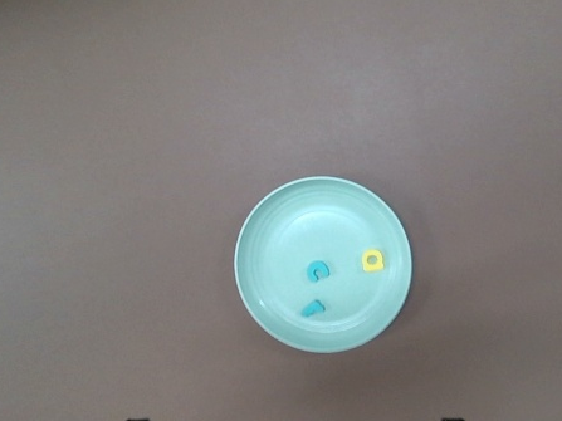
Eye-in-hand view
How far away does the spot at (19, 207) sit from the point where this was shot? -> 622 mm, roughly.
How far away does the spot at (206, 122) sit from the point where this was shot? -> 576 mm, roughly.
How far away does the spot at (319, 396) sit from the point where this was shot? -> 569 mm, roughly.
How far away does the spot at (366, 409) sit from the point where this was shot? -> 559 mm, roughly.
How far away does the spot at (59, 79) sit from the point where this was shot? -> 604 mm, roughly.
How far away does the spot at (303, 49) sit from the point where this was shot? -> 552 mm, roughly.
